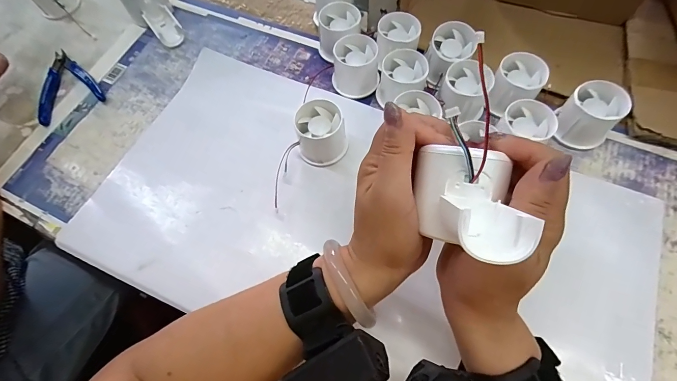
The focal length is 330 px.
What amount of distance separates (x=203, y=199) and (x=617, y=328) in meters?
0.42

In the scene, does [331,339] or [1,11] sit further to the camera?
[1,11]

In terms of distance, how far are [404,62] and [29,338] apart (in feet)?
2.09

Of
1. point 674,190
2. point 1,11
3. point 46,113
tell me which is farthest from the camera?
point 1,11

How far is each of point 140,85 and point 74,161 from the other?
0.12 metres

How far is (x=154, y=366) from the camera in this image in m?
0.24

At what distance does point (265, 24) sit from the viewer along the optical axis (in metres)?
0.47

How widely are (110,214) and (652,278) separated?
54.3cm

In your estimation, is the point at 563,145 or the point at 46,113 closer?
the point at 563,145

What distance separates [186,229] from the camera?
0.35 metres

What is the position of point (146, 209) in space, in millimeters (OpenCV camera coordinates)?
(-209, 20, 358)

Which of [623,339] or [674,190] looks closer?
[623,339]

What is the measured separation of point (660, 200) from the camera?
1.100 feet

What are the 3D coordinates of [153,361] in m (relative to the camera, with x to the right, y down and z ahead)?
(-0.136, 0.126, 0.242)

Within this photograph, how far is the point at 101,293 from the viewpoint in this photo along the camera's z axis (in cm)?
52.3

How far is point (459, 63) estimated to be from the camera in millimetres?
369

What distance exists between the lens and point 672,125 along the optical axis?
1.185 feet

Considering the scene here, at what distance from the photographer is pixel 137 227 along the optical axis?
0.35m

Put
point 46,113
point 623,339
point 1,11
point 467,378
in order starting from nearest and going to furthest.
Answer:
point 467,378, point 623,339, point 46,113, point 1,11

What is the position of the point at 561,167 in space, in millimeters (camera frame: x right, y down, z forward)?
(120, -12, 177)

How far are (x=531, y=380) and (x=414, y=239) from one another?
0.11m

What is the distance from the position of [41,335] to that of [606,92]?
788mm

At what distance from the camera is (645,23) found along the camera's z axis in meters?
0.44
